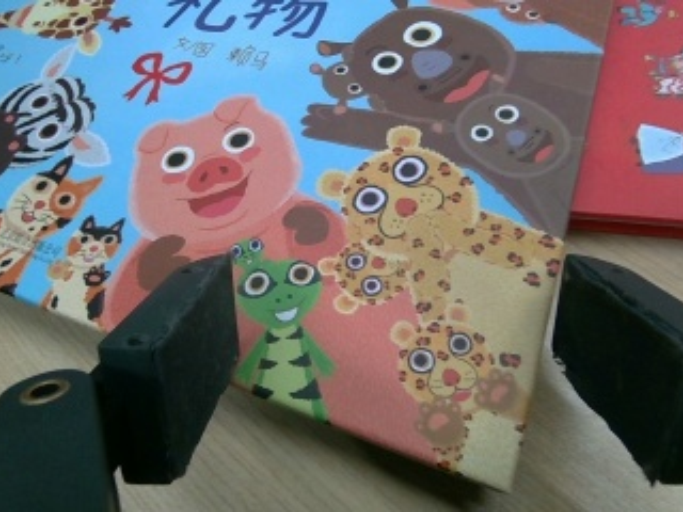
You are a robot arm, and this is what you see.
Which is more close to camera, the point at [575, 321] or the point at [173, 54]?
point at [575, 321]
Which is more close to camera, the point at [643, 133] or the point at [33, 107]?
point at [643, 133]
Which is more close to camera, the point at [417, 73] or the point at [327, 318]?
point at [327, 318]
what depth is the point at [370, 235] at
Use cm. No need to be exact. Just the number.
10
